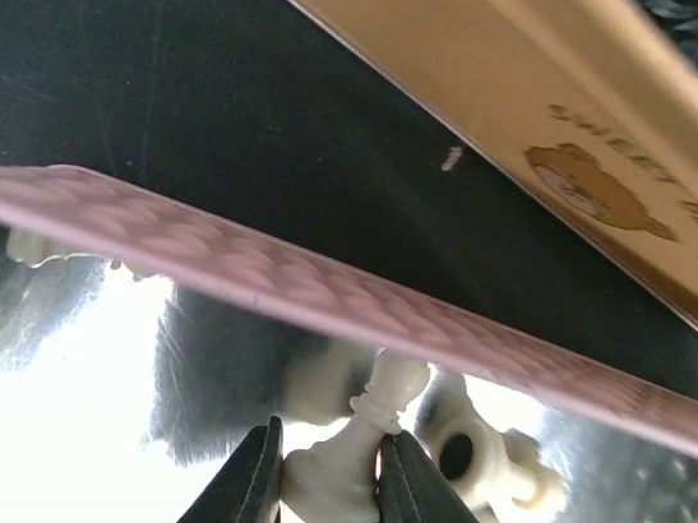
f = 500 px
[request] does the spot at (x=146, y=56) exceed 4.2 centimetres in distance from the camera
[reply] yes
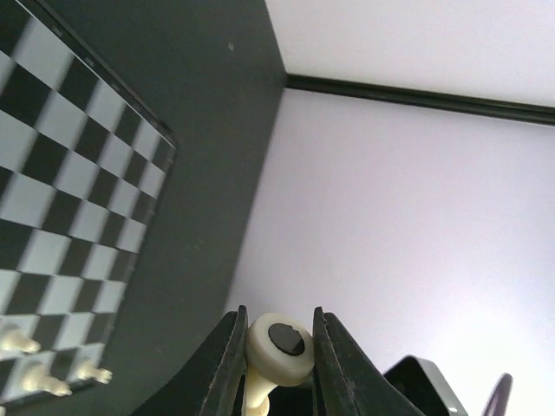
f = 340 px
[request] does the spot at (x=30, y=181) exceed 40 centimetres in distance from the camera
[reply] no
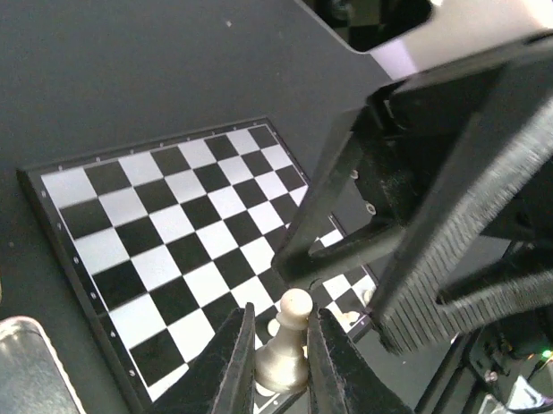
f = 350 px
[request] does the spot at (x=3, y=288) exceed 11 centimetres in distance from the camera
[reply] yes
